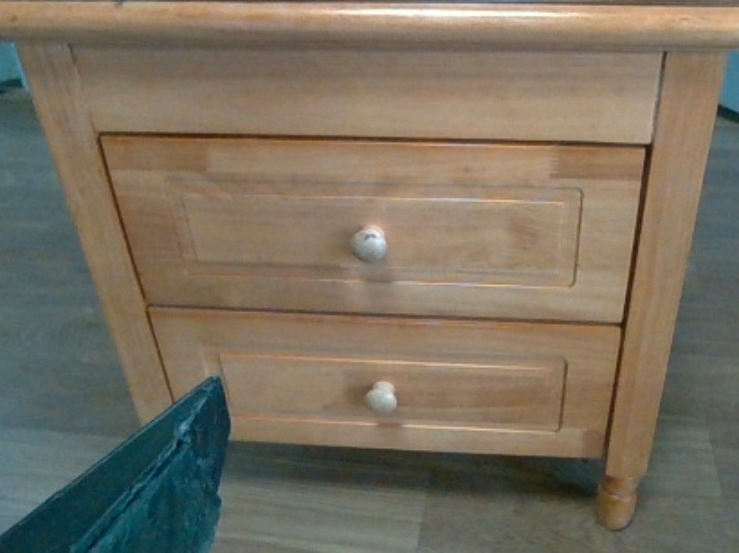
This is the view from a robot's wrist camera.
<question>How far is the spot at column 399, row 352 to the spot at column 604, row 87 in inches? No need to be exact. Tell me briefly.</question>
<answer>It's about 10 inches.</answer>
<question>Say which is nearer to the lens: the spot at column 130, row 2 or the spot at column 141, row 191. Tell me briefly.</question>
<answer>The spot at column 130, row 2 is closest.</answer>
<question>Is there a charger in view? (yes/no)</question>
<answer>No.</answer>
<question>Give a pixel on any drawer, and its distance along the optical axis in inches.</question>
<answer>column 374, row 227, 20 inches</answer>
